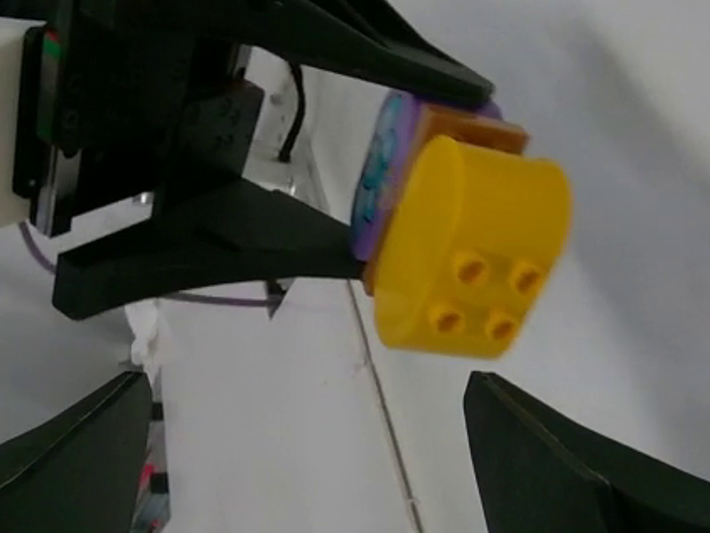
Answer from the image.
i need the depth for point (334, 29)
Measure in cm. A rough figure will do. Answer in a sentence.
Looking through the camera, point (334, 29) is about 19 centimetres away.
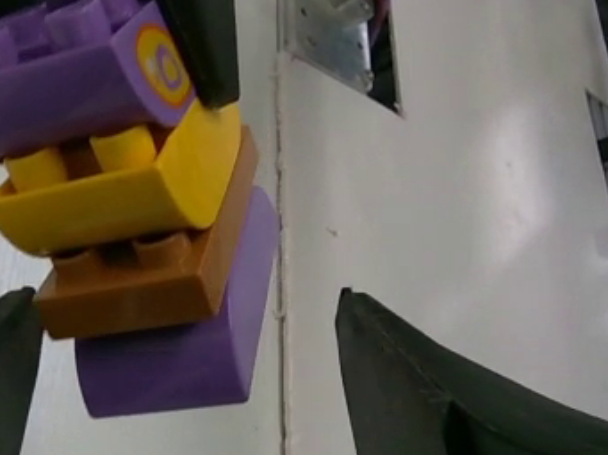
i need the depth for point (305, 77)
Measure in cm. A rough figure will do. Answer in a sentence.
Looking through the camera, point (305, 77) is about 48 centimetres away.
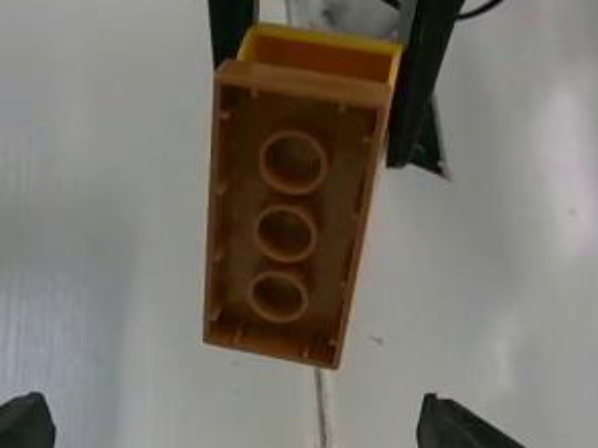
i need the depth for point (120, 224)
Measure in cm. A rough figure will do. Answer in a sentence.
Looking through the camera, point (120, 224) is about 35 centimetres away.
